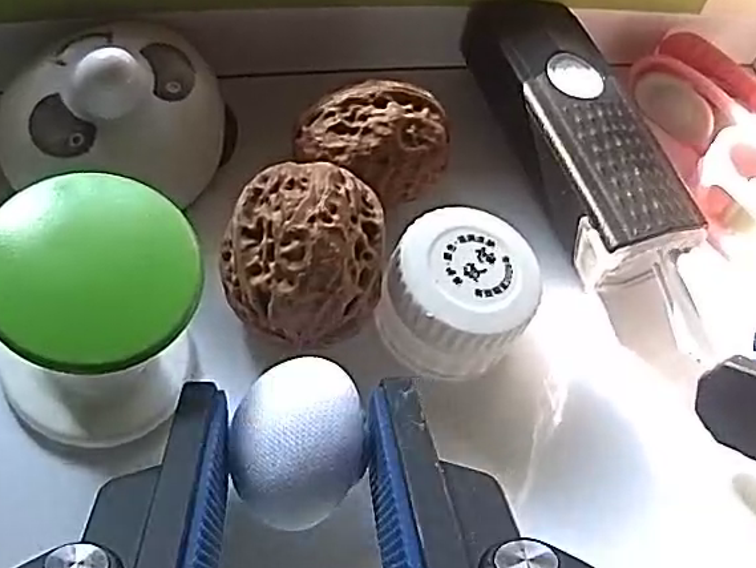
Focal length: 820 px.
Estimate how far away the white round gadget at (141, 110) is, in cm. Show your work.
Physical size ≈ 4.3 cm
Edges: (0, 94), (227, 121)
Size in the image = √((227 − 0)² + (121 − 94)²) = 229 px
Depth = focal length × physical size / size in the image = 820 × 4.3 / 229 = 15.4 cm
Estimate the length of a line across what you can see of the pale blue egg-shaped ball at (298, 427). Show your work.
Physical size ≈ 2.5 cm
Edges: (298, 358), (298, 530)
Size in the image = 530 − 358 = 172 px
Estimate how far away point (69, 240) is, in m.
0.112
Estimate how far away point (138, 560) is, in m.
0.079
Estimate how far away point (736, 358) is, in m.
0.128
